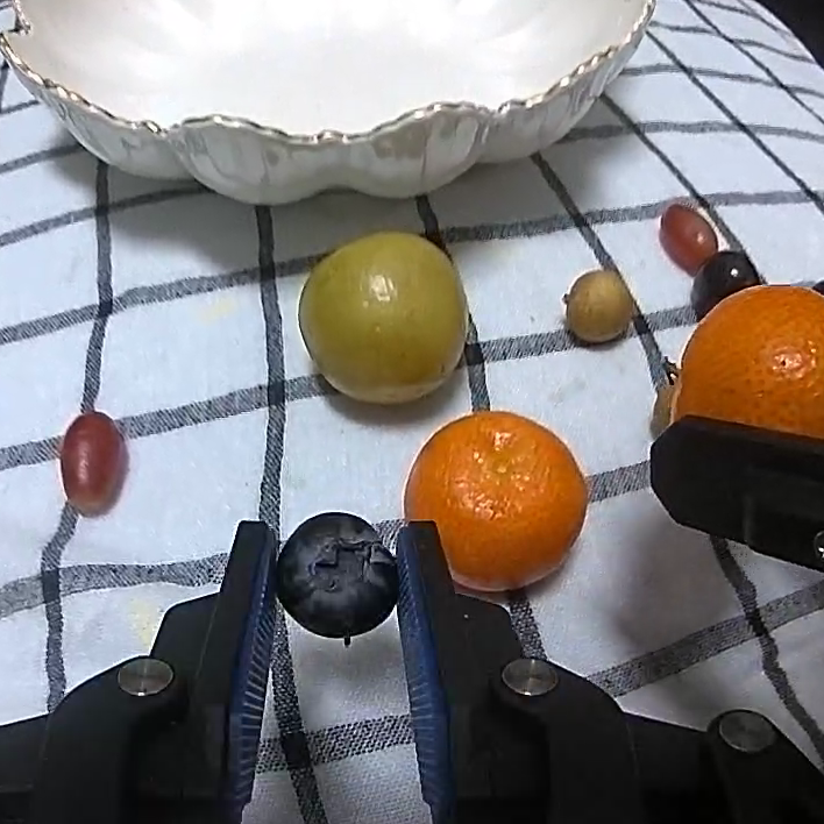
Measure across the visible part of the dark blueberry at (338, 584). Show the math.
Actual span ≈ 2.2 cm
Endpoints: (300, 523), (367, 630)
Apparent span = √((367 − 300)² + (630 − 523)²) = 126 px
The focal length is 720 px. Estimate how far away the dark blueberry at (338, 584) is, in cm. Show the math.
Depth = focal length × actual span ÷ apparent span = 720 × 2.2 ÷ 126 = 12.6 cm
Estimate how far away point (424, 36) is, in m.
0.343
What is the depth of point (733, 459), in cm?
9.7
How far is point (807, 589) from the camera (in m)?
0.166
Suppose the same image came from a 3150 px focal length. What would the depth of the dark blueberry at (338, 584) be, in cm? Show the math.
Depth = focal length × actual span ÷ apparent span = 3150 × 2.2 ÷ 126 = 55.0 cm
